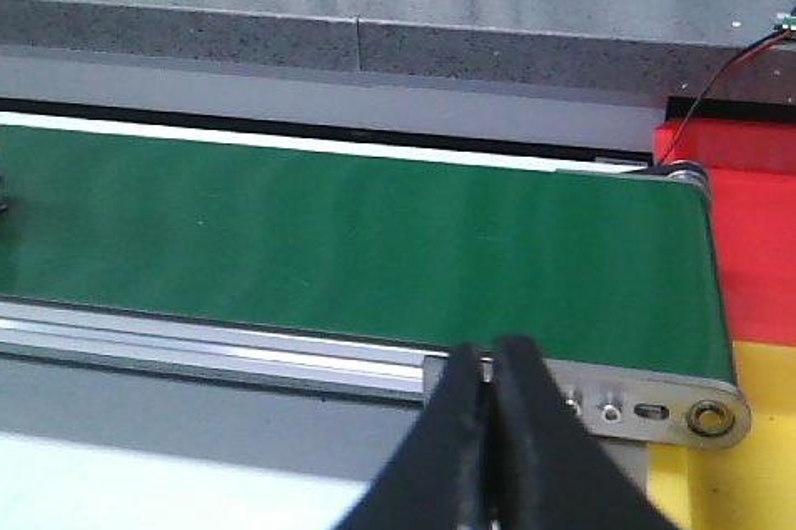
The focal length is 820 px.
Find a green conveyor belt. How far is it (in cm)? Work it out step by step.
Location: (382, 249)
Opposite edges: (10, 200), (716, 283)
Span in pixels = √((716 − 10)² + (283 − 200)²) = 711 px
True span ≈ 32.3 cm
Distance = focal length × true span / span in pixels = 820 × 32.3 / 711 = 37.3 cm
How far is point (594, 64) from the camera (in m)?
0.56
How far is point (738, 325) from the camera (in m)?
0.42
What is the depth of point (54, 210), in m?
0.38
